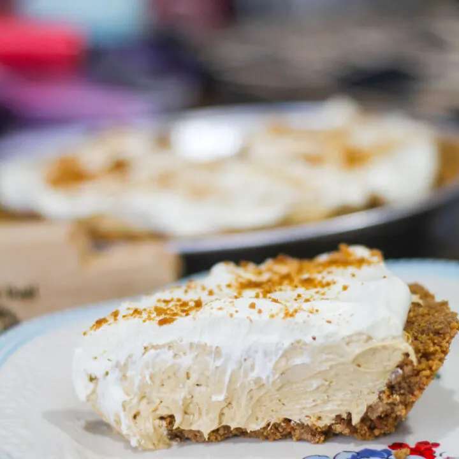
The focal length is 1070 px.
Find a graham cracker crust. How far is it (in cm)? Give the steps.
Pixel: (389, 403)
Endpoints: (172, 439), (458, 327)
Size in the image = √((458 - 172)² + (439 - 327)²) = 307 px
True size ≈ 8.8 cm
Depth = focal length · true size / size in the image = 1070 · 8.8 / 307 = 30.7 cm
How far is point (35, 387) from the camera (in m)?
0.325
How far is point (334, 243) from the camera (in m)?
0.403
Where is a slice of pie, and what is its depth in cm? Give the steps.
Pixel: (268, 354)
Endpoints: (74, 376), (456, 328)
Size in the image = √((456 - 74)² + (376 - 328)²) = 385 px
True size ≈ 11.1 cm
Depth = focal length · true size / size in the image = 1070 · 11.1 / 385 = 30.8 cm
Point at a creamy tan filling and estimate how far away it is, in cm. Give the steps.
Pixel: (243, 388)
Endpoints: (93, 403), (412, 357)
Size in the image = √((412 - 93)² + (403 - 357)²) = 322 px
True size ≈ 9.3 cm
Depth = focal length · true size / size in the image = 1070 · 9.3 / 322 = 30.9 cm
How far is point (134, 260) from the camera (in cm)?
39.5
